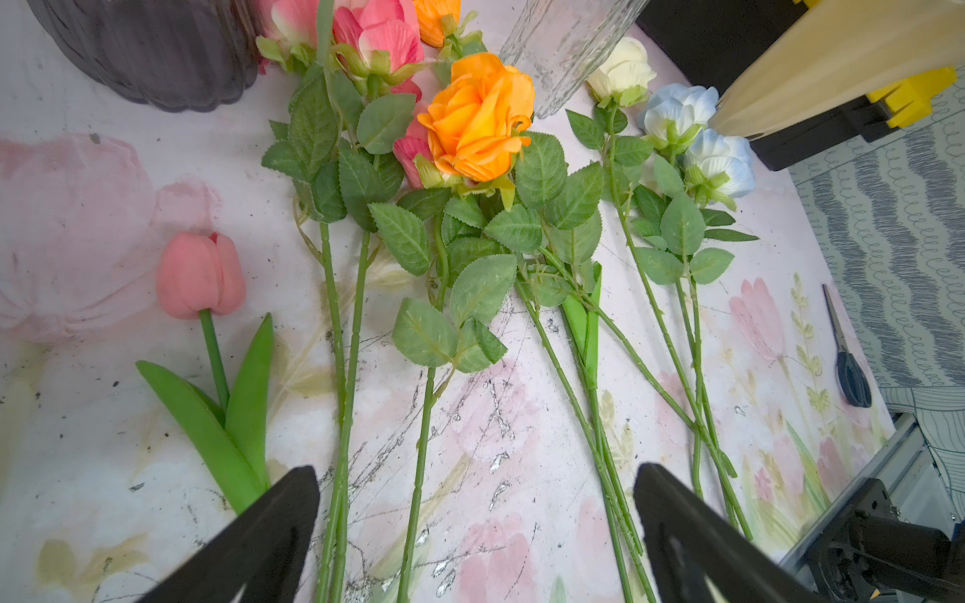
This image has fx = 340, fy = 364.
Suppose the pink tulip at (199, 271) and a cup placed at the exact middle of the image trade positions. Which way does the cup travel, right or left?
left
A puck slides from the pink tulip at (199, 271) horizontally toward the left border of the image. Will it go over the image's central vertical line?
no
